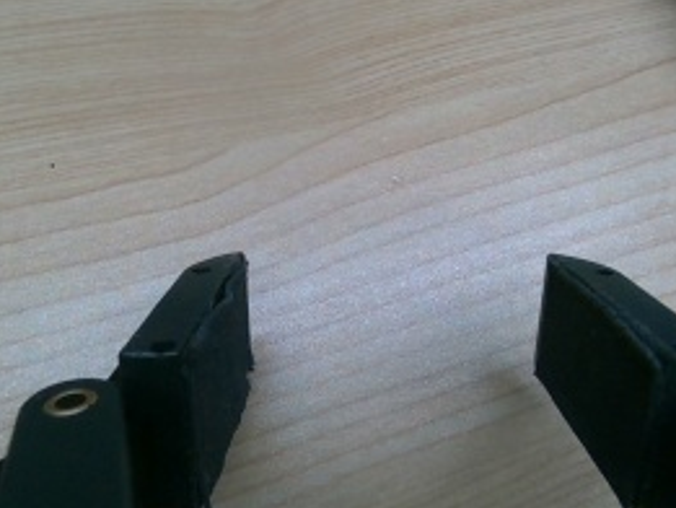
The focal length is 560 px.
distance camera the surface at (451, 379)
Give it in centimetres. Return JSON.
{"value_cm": 11.1}
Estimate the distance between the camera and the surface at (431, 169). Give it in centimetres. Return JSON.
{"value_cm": 13.7}
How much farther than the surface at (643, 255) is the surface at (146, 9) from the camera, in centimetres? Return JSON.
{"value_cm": 3.4}
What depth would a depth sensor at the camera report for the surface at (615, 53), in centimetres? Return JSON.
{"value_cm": 16.0}
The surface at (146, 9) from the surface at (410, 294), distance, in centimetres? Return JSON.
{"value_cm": 11.3}
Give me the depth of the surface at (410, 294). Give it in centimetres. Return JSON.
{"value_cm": 12.0}
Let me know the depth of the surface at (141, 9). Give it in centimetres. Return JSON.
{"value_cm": 16.1}
